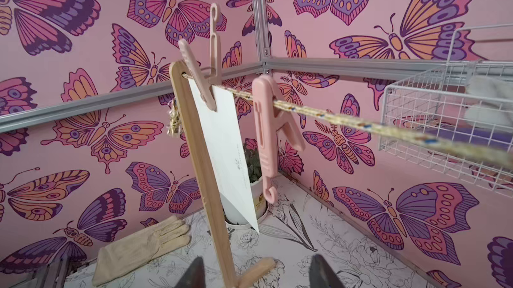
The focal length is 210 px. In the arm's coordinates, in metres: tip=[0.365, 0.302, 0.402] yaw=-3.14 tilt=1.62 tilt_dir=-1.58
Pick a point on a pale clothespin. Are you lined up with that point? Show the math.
Pale clothespin: pixel (272, 120)
Going straight down, the gripper lands: below the image
Offset right in the image ≈ 0.014 m
Offset up in the image ≈ 0.053 m
Image right, in the arm's axes = (cos(yaw), sin(yaw)) = (cos(-3.14), sin(-3.14)) = (-1.000, -0.002)
Image up, in the arm's axes = (-sin(yaw), cos(yaw)) = (0.002, -1.000)
Move = offset right × image right + offset up × image up = 0.014 × (-1.000, -0.002) + 0.053 × (0.002, -1.000) = (-0.014, -0.053) m
Goal = tip + move = (0.365, 0.302) + (-0.014, -0.053) = (0.351, 0.249) m
Distance to move = √((-0.014)² + (-0.053)²) = 0.055 m
Lined up (within 0.02 m)? 0.055 ≥ 0.02, so no
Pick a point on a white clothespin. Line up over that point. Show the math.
White clothespin: pixel (204, 82)
Going straight down, the gripper lands: below the image
Offset right in the image ≈ -0.039 m
Offset up in the image ≈ 0.118 m
Image right, in the arm's axes = (cos(yaw), sin(yaw)) = (cos(-3.14), sin(-3.14)) = (-1.000, -0.002)
Image up, in the arm's axes = (-sin(yaw), cos(yaw)) = (0.002, -1.000)
Move = offset right × image right + offset up × image up = -0.039 × (-1.000, -0.002) + 0.118 × (0.002, -1.000) = (0.039, -0.118) m
Goal = tip + move = (0.365, 0.302) + (0.039, -0.118) = (0.404, 0.184) m
Distance to move = √(0.039² + (-0.118)²) = 0.124 m
Lined up before the move (within 0.02 m)? 0.124 ≥ 0.02, so no
